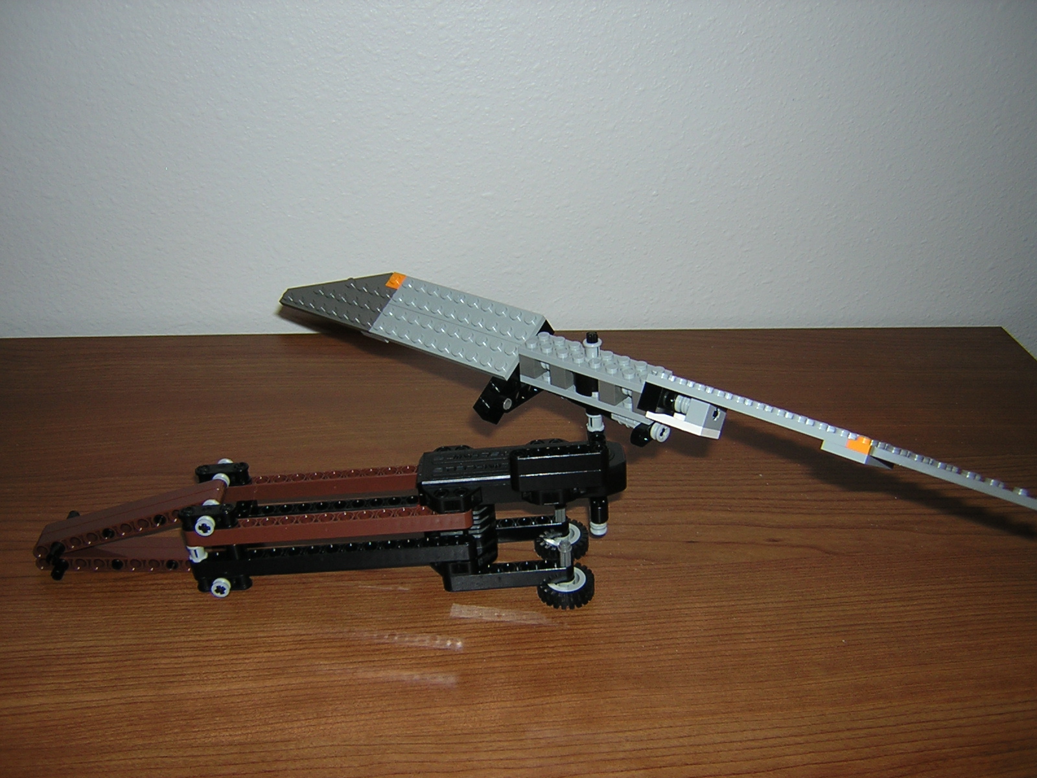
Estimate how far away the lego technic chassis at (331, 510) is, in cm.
45.1
